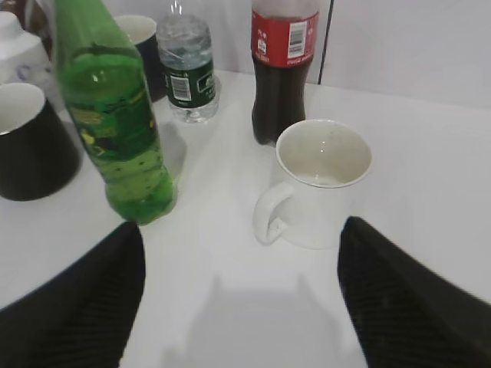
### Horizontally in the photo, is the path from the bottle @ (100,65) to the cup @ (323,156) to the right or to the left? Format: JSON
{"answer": "right"}

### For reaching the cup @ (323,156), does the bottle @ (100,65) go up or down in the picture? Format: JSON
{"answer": "down"}

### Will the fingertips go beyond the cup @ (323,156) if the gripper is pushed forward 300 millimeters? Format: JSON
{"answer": true}

